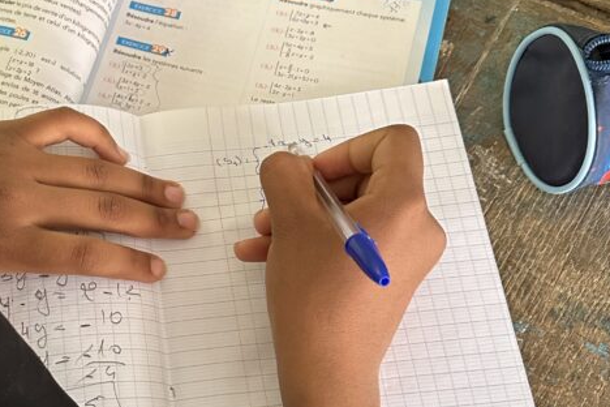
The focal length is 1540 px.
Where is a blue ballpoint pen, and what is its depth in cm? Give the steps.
Location: (353, 236)
Opposite edges: (314, 171), (386, 285)
Apparent size = √((386 − 314)² + (285 − 171)²) = 135 px
Actual size ≈ 6.5 cm
Distance = focal length × actual size ÷ apparent size = 1540 × 6.5 ÷ 135 = 74.1 cm
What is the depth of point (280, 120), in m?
0.839
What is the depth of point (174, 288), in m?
0.798
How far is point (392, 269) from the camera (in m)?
0.753
